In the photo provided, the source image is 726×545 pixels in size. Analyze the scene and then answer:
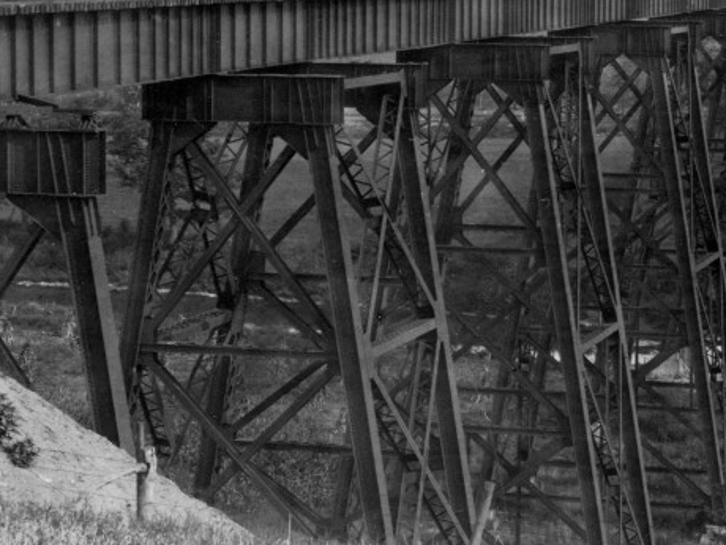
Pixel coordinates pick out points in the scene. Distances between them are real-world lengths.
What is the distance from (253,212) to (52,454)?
10.2ft

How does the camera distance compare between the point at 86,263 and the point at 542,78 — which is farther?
the point at 542,78

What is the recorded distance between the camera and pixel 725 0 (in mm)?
30811

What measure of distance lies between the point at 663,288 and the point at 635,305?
14.0 m

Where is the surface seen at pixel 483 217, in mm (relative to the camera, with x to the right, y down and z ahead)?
(3437, -1572, 51311)

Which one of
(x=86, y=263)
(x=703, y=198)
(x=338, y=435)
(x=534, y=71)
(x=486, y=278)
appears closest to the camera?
(x=86, y=263)

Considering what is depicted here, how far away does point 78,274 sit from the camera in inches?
574

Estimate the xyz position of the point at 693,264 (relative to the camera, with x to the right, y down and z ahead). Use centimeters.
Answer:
(452, -11, 2461)

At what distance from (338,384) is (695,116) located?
12.1 meters

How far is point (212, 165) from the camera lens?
15.3m

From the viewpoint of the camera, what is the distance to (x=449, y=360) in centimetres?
1731

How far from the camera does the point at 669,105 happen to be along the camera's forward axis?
971 inches

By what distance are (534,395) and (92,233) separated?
23.8 feet

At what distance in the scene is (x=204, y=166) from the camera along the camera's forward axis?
15419mm

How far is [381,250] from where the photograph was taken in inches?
647

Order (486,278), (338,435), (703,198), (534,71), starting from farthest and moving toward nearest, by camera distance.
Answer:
(486,278) → (338,435) → (703,198) → (534,71)

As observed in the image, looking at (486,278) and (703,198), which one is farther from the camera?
(486,278)

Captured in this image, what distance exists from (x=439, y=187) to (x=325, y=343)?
5148 millimetres

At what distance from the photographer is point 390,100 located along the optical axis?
17.4 m

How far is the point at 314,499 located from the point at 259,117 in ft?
40.9

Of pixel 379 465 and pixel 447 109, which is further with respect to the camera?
pixel 447 109

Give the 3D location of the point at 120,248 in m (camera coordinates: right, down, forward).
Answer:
(-6.16, -0.60, 45.90)

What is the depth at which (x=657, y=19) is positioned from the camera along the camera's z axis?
26626 mm
